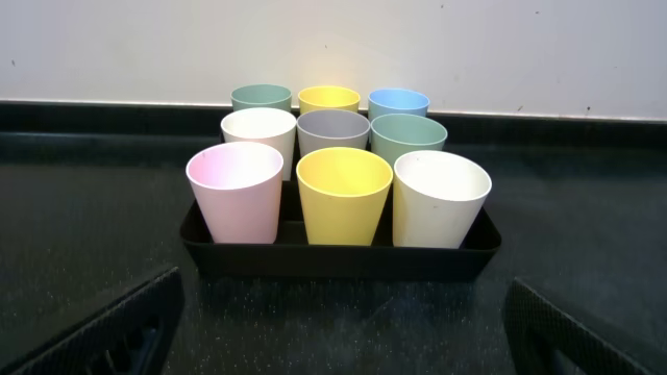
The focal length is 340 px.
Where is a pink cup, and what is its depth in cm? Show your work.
Location: (235, 170)
Endpoints: (232, 242), (235, 142)
Span in the image = √((235 − 232)² + (242 − 142)²) = 100 px
Actual span ≈ 8.3 cm
Distance = focal length × actual span ÷ span in the image = 340 × 8.3 ÷ 100 = 28.2 cm
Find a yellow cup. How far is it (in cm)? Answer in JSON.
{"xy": [346, 175], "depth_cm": 30.4}
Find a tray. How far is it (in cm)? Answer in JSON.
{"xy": [290, 258], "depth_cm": 26.7}
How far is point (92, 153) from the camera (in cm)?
43.8
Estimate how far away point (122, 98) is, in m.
0.46
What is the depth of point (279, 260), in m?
0.27
